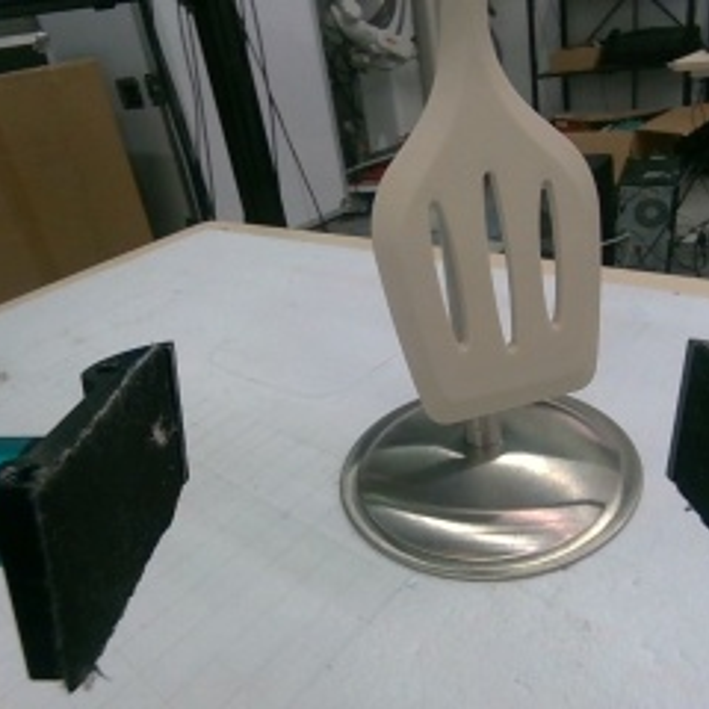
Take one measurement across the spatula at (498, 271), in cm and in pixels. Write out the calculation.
Real size ≈ 12.5 cm
Opposite edges: (437, 55), (535, 398)
Size in the image = √((535 − 437)² + (398 − 55)²) = 357 px
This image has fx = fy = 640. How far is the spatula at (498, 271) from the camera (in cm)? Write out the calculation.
Depth = focal length × real size ÷ size in the image = 640 × 12.5 ÷ 357 = 22.4 cm
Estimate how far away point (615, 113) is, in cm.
302.0
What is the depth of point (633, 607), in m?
0.24
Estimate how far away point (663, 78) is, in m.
2.88
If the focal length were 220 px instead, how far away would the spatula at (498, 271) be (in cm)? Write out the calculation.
Depth = focal length × real size ÷ size in the image = 220 × 12.5 ÷ 357 = 7.7 cm
